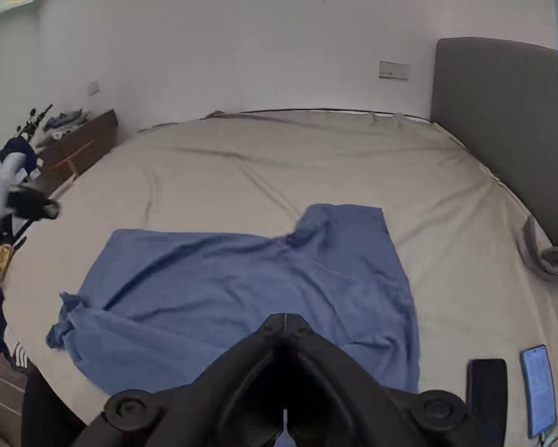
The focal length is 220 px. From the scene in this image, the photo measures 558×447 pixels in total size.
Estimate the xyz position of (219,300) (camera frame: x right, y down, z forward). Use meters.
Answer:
(-0.094, 0.122, 0.333)

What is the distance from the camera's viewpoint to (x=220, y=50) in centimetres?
103.9

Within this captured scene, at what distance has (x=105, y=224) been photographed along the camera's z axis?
21.47 inches

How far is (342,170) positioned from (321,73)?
0.834 m

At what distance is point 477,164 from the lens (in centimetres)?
60.7

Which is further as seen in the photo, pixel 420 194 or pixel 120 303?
pixel 420 194

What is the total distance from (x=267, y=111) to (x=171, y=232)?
3.441ft

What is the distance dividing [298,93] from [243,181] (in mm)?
882

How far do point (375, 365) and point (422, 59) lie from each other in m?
1.440

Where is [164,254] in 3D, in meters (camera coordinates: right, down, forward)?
(-0.236, 0.063, 0.422)

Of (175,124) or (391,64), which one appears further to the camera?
(175,124)

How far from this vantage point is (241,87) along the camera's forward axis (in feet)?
3.911

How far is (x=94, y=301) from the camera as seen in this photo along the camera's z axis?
13.50 inches

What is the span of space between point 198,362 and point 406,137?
98.8cm

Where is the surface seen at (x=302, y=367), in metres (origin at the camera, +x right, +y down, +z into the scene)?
(0.009, 0.054, 0.073)

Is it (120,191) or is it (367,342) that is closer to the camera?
(367,342)

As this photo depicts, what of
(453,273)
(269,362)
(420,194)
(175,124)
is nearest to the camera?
(269,362)

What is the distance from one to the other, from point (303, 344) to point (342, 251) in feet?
1.028

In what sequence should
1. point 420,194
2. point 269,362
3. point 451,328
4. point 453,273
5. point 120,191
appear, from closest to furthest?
point 269,362 → point 451,328 → point 453,273 → point 420,194 → point 120,191

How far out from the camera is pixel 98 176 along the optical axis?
33.98 inches

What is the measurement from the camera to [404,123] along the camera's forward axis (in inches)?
36.60

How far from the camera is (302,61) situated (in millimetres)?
1035

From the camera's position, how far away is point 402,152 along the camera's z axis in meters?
0.678
